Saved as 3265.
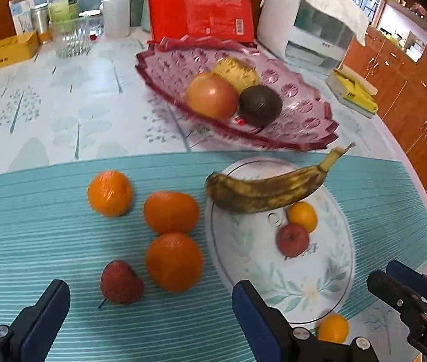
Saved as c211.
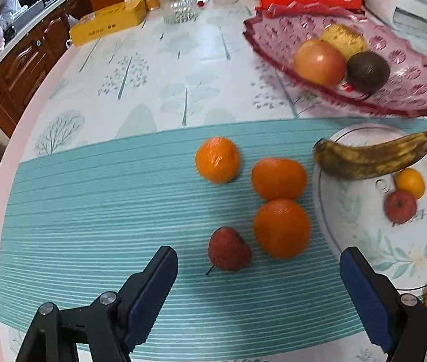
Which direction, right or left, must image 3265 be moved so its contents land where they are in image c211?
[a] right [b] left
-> a
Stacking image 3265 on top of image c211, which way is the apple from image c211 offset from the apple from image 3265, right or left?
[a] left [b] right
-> b
